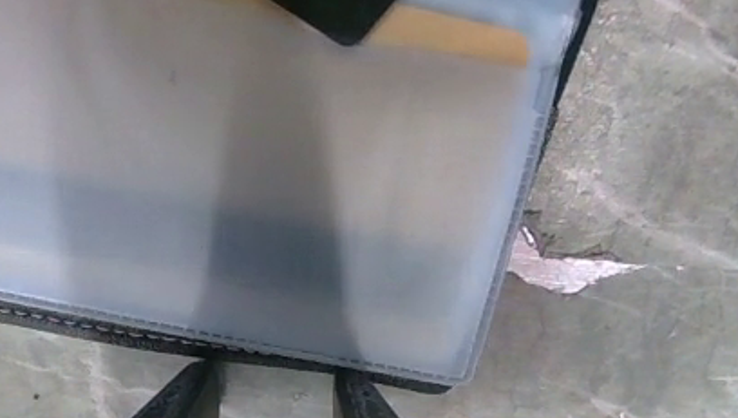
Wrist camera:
The camera sees the spot at [585, 185] at a depth of 5.4 in.
Looking at the spot at [67, 91] and the spot at [592, 236], the camera sits closer to the spot at [67, 91].
The estimated depth of the spot at [681, 205] from the camera is 5.5 in.
The spot at [149, 315] is at a depth of 5.3 in.
Along the camera's viewing axis, the spot at [169, 216] is 5.0 in out.
